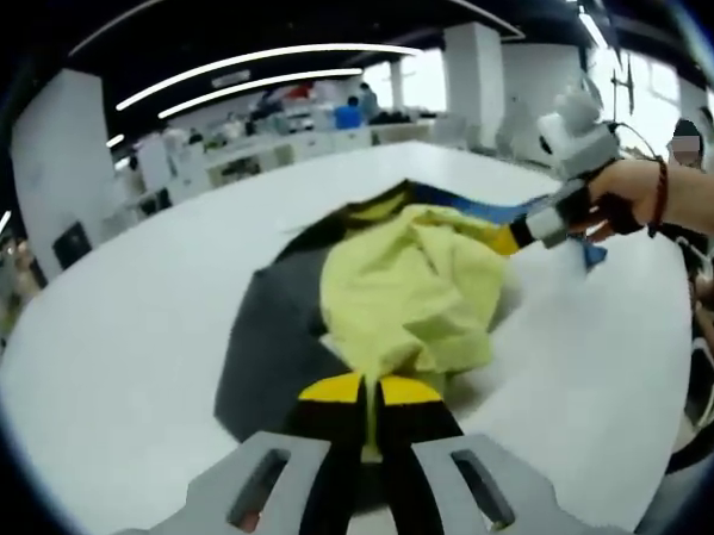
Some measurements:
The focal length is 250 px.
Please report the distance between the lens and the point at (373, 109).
405.3 centimeters
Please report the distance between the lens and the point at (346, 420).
7.5 centimeters
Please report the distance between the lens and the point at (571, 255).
25.6 centimeters
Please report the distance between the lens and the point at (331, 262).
28.7 centimeters
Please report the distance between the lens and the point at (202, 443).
13.0 centimeters
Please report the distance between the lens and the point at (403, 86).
466.5 centimeters
